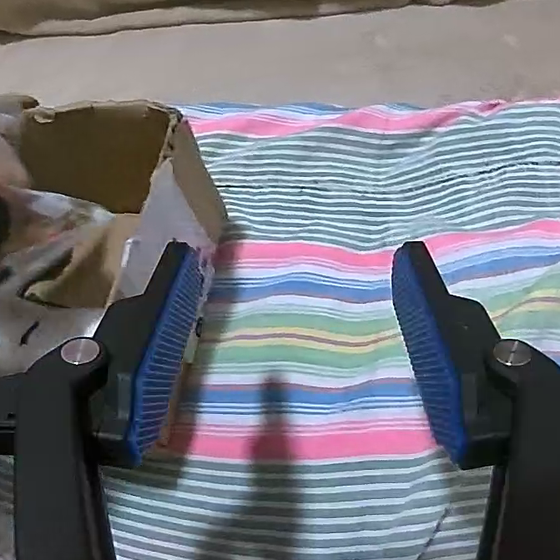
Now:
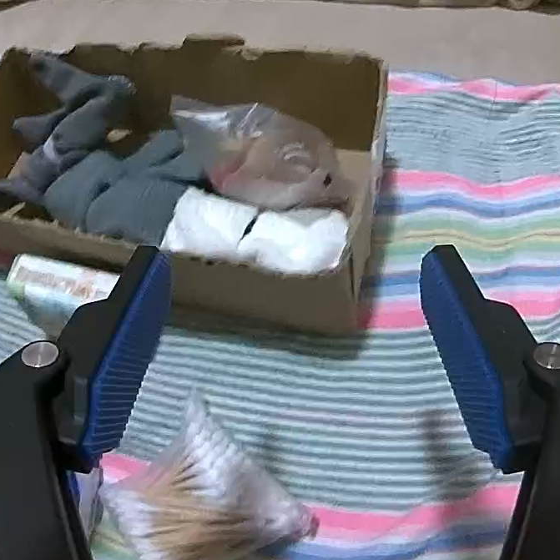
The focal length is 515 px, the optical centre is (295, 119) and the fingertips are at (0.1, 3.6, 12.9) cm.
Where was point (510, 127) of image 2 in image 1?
[405, 167]
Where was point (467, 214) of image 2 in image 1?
[328, 300]
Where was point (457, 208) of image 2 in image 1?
[312, 293]
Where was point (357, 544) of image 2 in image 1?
out of view
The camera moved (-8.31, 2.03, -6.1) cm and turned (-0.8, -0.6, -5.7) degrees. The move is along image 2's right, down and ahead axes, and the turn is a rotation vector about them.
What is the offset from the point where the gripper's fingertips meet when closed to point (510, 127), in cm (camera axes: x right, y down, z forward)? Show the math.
In image 1: (405, 167)
Lens distortion: too large to triangulate
Estimated depth ≈ 30.9 cm
Right of the camera ≈ 13.7 cm
Down from the camera ≈ 0.5 cm
From the fingertips = (right, down, depth) − fingertips = (13.7, 0.5, 30.9) − (0.1, 3.6, 12.9) = (13.6, -3.1, 18.0) cm
Would the fingertips close on that exact spot? no
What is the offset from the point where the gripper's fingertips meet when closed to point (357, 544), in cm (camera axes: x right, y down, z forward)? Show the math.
In image 1: out of view, so can't triangulate
Estimated depth ≈ 14.9 cm
Right of the camera ≈ 2.4 cm
Down from the camera ≈ 16.6 cm
From the fingertips = (right, down, depth) − fingertips = (2.4, 16.6, 14.9) − (0.1, 3.6, 12.9) = (2.3, 13.0, 2.0) cm
Would the fingertips close on that exact spot? no
